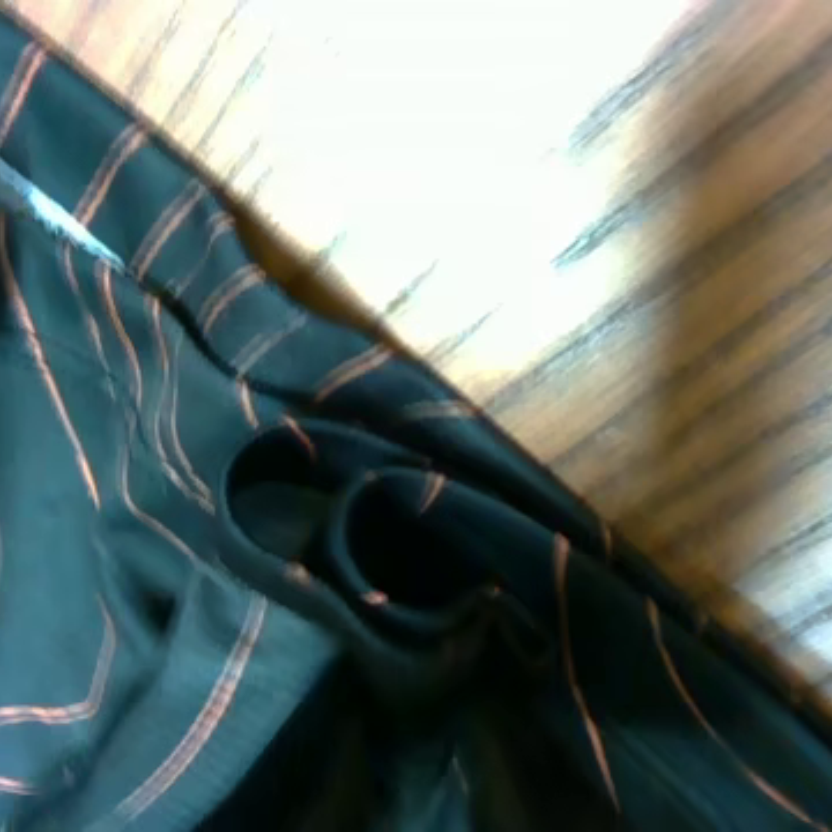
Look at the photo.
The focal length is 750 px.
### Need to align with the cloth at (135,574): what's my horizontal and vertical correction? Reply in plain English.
The offset is 40 millimeters left and 5 millimeters up.

